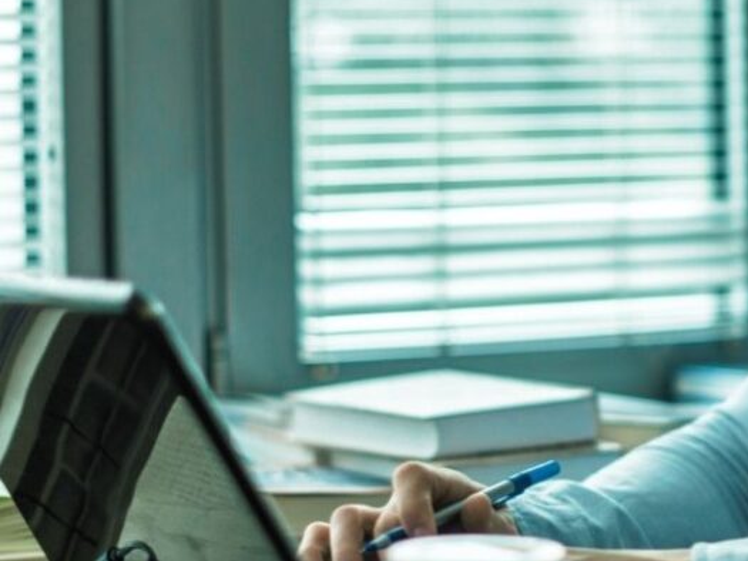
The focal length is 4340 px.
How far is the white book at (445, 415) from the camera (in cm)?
300.0
